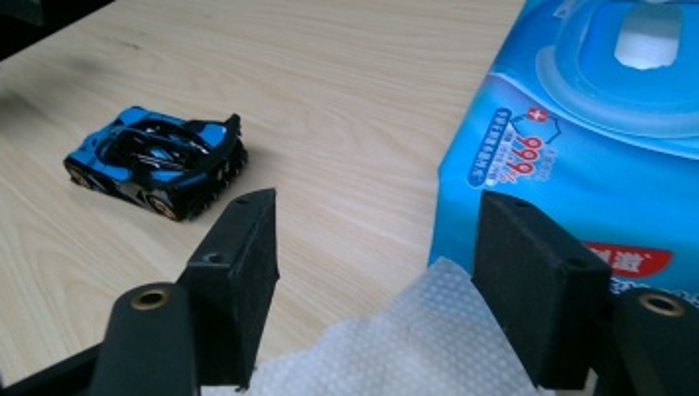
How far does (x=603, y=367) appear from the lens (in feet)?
0.220

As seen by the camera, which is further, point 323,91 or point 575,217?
point 323,91

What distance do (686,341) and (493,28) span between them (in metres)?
0.320

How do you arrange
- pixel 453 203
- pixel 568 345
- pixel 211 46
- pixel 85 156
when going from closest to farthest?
1. pixel 568 345
2. pixel 453 203
3. pixel 85 156
4. pixel 211 46

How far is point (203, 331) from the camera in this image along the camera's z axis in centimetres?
7.2

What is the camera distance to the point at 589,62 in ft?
0.570

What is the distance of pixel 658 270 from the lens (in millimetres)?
126

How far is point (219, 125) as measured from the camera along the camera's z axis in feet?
0.866

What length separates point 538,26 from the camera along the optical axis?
0.644ft

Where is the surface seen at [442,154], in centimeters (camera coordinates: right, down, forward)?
(5.3, -2.5, 24.8)

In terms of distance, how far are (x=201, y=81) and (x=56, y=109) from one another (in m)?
0.153

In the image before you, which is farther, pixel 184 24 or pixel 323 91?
pixel 184 24

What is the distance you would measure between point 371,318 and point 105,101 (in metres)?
0.337

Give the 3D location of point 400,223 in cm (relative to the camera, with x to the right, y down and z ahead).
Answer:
(2.6, 1.3, 22.0)

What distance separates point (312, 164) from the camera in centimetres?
26.6

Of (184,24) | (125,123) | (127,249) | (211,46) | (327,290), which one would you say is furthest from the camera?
(184,24)

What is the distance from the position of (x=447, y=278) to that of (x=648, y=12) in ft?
0.476

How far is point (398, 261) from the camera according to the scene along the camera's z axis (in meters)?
0.205

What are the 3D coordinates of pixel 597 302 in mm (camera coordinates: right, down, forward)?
(39, 17, 70)

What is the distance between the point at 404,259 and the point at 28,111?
1.355ft

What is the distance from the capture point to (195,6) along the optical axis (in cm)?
51.2

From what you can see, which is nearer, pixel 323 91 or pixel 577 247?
pixel 577 247

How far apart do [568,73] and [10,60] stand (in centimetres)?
63.7
